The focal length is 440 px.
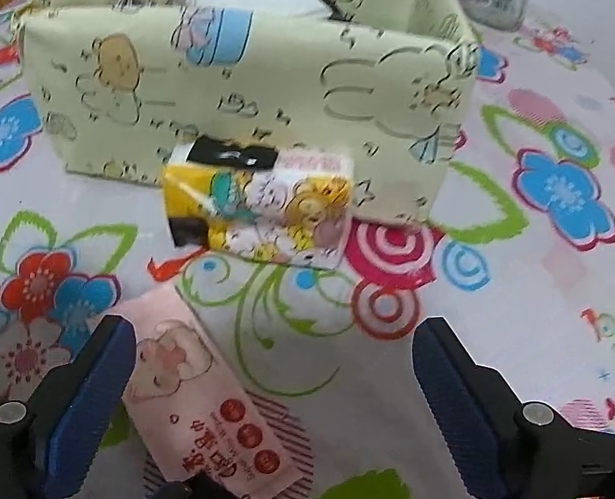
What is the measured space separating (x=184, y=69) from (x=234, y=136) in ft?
0.119

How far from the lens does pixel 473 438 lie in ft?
0.233

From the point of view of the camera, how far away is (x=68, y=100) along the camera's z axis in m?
0.166

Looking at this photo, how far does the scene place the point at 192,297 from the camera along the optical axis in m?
0.180

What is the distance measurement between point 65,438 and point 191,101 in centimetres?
13.1

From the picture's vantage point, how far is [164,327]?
0.160 m

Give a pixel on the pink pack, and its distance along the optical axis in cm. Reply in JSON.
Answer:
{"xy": [204, 404], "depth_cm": 14.4}

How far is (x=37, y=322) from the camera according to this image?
16.3cm

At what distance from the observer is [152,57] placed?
0.475ft

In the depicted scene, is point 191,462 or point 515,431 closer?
point 515,431

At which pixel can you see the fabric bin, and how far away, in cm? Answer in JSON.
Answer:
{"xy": [247, 89], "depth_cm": 15.6}

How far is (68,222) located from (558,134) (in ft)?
1.074

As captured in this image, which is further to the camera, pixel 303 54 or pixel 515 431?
pixel 303 54

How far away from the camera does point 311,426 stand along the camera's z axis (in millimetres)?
151

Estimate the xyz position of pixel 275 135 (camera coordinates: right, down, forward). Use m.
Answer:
(-0.013, -0.045, 0.173)

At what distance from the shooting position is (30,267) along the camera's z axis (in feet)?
0.585

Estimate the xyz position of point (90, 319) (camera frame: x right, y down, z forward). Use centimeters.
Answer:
(-9.0, 3.1, 16.8)

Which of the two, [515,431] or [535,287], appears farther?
[535,287]

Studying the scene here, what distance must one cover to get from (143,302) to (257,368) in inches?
2.06
